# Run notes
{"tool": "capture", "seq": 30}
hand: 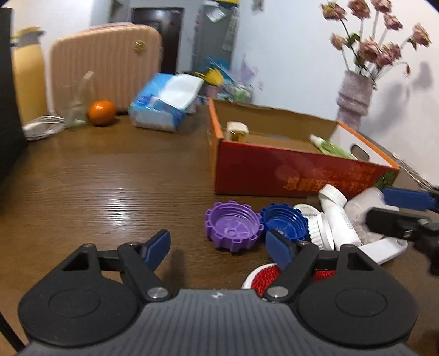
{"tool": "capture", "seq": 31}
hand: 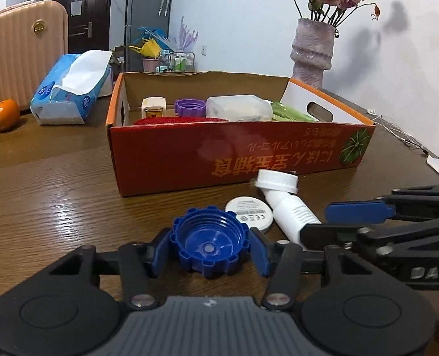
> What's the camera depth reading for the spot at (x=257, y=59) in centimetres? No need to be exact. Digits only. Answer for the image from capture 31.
119
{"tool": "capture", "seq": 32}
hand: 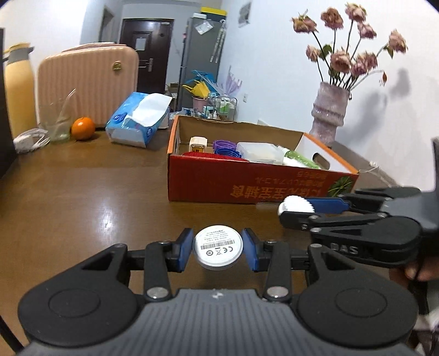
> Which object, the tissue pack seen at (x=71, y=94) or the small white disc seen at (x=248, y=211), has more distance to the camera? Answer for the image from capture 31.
tissue pack
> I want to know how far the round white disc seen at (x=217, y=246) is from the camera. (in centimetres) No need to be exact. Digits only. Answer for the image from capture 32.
14
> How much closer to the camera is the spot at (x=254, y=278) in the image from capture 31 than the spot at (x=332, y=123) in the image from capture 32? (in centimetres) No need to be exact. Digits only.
50
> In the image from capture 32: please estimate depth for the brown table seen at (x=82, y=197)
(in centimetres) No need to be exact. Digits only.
25
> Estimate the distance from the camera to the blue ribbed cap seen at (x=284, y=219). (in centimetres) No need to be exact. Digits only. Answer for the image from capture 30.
20
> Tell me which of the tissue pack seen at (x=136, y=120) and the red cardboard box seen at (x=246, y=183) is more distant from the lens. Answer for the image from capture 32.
tissue pack
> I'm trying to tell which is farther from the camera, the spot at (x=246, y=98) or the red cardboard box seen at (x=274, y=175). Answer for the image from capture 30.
spot at (x=246, y=98)
